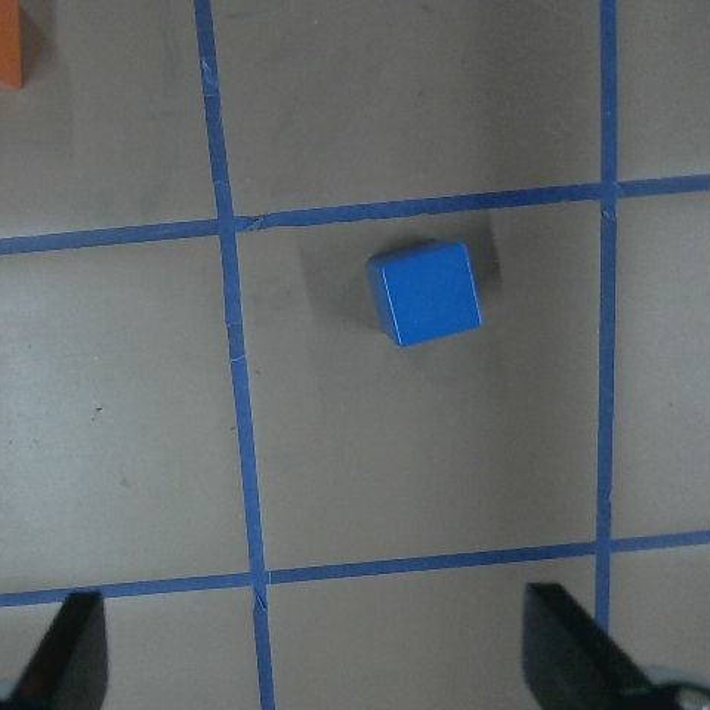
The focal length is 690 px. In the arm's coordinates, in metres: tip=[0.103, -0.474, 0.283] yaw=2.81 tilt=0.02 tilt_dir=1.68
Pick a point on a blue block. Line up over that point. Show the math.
Blue block: pixel (422, 284)
Going straight down, the gripper lands at: (274, 386)
Gap right in the image: about 0.082 m
Gap up in the image: about 0.065 m
Image right, in the arm's axes = (cos(yaw), sin(yaw)) = (cos(2.81), sin(2.81)) = (-0.946, 0.326)
Image up, in the arm's axes = (-sin(yaw), cos(yaw)) = (-0.326, -0.946)
Move = gap right * image right + gap up * image up = 0.082 * (-0.946, 0.326) + 0.065 * (-0.326, -0.946) = (-0.099, -0.035) m
Target = tip + move = (0.103, -0.474) + (-0.099, -0.035) = (0.004, -0.509) m
Length of the move = sqrt((-0.099)^2 + (-0.035)^2) = 0.105 m
Lined up already (within 0.02 m)? 0.105 >= 0.02, so no
